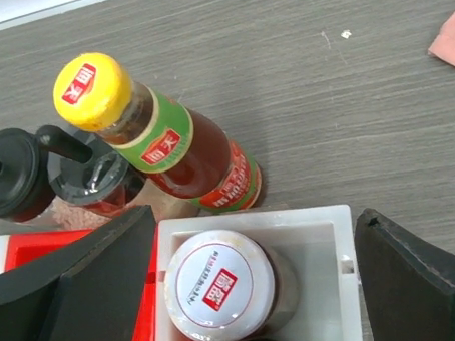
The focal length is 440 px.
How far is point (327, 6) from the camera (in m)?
0.38
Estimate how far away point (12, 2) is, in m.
0.49
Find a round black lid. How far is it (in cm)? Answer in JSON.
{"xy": [9, 190], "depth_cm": 28.1}
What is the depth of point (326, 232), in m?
0.26
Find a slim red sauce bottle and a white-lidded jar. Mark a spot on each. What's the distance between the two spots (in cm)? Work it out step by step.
Slim red sauce bottle: at (174, 144), depth ≈ 22.2 cm
White-lidded jar: at (231, 280), depth ≈ 23.2 cm
Gap in the image plane ≈ 7.7 cm
Depth gap = 23.2 - 22.2 = 1.0 cm
Distance = √(gap in the image plane² + depth gap²) = √(7.7² + 1.0²) = 7.8 cm
